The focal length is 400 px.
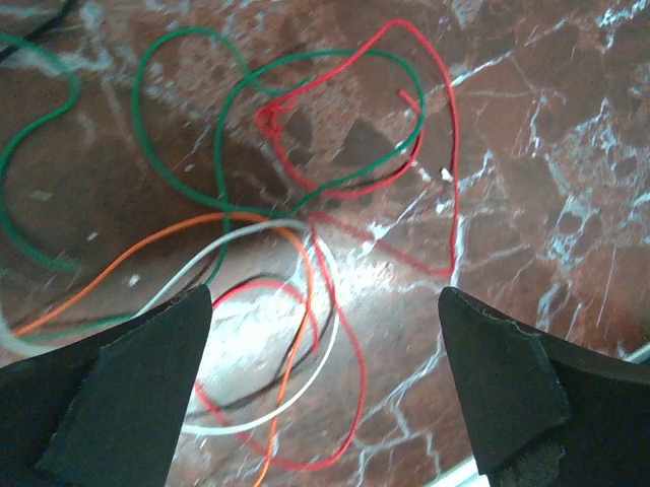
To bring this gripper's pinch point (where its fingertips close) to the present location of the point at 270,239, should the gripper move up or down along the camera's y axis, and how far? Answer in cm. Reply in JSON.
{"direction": "up", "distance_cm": 2.0}

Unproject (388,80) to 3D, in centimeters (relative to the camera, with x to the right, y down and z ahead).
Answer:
(3.0, -7.9, 19.1)

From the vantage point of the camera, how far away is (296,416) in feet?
0.71

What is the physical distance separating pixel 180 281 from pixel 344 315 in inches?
3.33

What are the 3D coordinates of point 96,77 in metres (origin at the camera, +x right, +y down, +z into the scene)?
(-0.089, -0.065, 0.152)

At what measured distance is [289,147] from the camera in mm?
183

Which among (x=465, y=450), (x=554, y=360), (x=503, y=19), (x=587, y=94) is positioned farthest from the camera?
(x=465, y=450)

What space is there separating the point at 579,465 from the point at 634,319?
0.28 meters

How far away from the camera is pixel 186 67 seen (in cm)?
16.2

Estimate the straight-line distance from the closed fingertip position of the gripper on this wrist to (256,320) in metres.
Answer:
0.06

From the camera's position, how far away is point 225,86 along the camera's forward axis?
0.17 m

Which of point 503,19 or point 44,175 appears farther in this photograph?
point 503,19

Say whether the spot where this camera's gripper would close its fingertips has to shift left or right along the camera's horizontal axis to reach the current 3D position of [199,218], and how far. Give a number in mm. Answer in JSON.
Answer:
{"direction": "left", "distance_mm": 50}

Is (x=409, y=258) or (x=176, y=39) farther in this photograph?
(x=409, y=258)

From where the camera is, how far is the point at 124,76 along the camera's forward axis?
6.12 inches

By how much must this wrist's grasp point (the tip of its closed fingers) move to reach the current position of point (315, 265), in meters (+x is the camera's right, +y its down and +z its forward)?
(0.001, -0.008, 0.050)

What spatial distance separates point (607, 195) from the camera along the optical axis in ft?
0.83

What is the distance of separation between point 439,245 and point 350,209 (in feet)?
0.19

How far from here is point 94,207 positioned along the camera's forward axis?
0.16 m

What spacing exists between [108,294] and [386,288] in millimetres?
135

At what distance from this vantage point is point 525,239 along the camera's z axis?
0.24 m

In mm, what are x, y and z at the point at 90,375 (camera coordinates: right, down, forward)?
(-47, 26, 78)

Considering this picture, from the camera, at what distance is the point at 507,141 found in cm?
22.0

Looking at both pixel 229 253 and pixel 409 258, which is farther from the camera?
pixel 409 258

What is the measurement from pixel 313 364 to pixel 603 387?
16.1cm

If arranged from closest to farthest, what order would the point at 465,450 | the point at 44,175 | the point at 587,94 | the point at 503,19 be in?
1. the point at 44,175
2. the point at 503,19
3. the point at 587,94
4. the point at 465,450

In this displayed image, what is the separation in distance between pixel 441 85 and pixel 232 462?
224mm
